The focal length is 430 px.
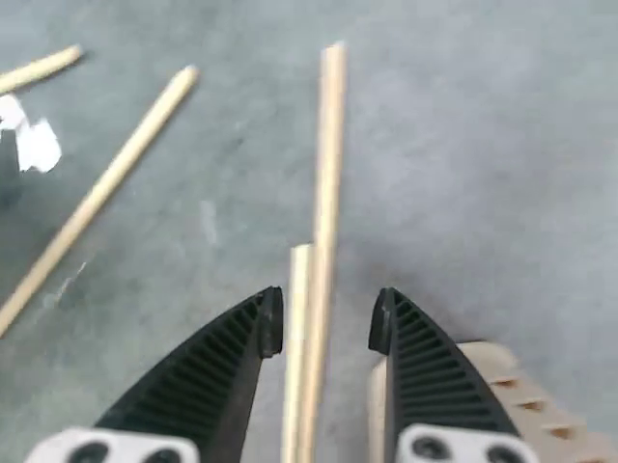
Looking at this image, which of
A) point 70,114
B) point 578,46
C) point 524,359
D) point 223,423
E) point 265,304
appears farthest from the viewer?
point 524,359

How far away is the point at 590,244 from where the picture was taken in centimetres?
21.7

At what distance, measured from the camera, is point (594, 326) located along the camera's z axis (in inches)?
8.91

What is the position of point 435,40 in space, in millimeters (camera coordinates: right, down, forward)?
(51, -83, 189)

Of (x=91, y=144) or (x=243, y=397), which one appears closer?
(x=243, y=397)

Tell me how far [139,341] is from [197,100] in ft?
0.345

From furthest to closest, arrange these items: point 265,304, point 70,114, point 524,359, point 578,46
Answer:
point 524,359
point 578,46
point 70,114
point 265,304

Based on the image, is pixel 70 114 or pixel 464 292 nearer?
pixel 70 114

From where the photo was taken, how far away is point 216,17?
17.3cm

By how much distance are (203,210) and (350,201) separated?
64 mm

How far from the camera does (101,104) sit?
17.0cm

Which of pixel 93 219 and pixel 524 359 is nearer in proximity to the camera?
pixel 93 219

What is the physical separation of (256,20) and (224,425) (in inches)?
6.03

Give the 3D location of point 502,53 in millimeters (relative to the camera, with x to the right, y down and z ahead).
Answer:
(82, -80, 195)

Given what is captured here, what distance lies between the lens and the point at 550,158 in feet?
0.677

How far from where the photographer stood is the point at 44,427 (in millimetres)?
189

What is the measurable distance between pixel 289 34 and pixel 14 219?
13.2 cm

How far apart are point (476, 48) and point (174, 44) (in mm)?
128

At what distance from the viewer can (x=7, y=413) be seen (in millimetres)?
185

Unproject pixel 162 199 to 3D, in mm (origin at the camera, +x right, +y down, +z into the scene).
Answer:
(-64, -14, 180)

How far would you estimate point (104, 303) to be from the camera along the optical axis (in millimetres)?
183

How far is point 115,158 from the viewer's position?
0.174 m

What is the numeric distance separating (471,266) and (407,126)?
73 millimetres
